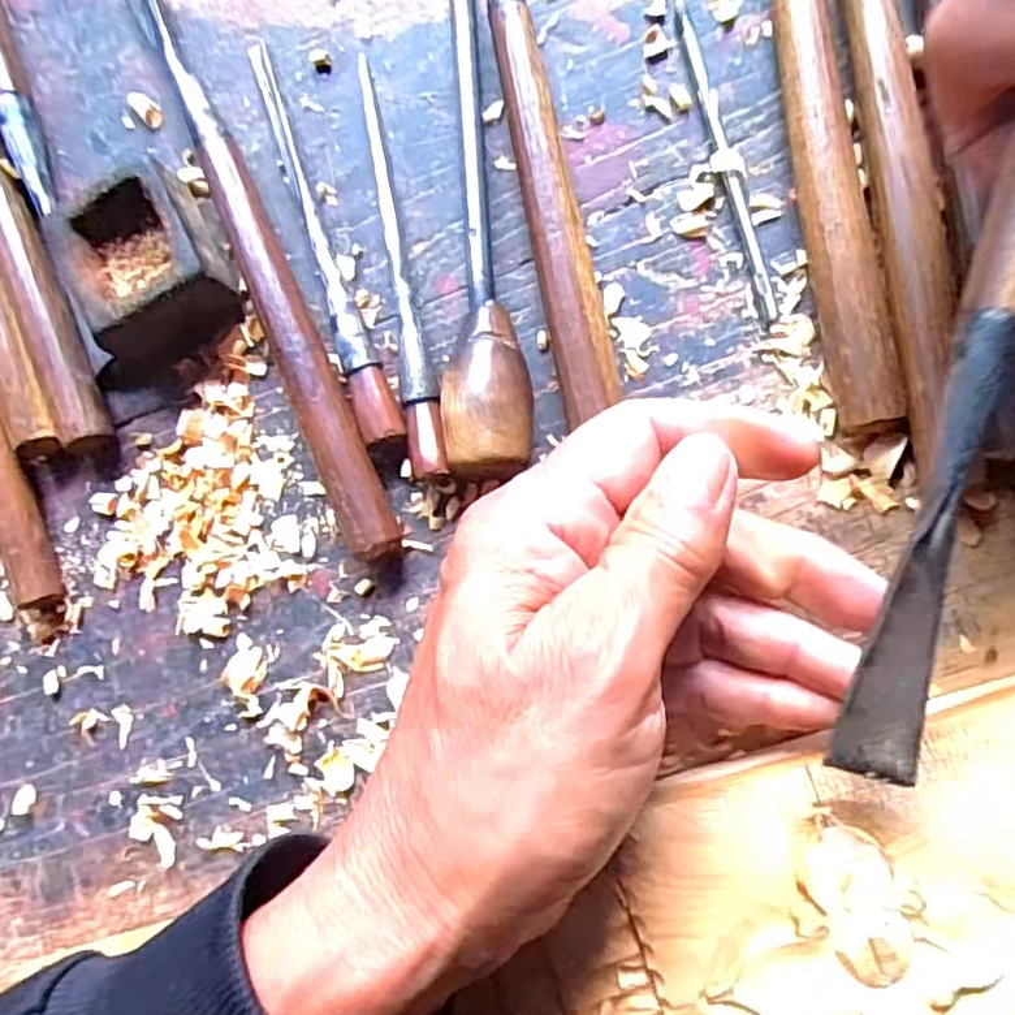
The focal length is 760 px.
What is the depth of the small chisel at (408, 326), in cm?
24.8
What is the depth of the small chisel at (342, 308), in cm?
25.4
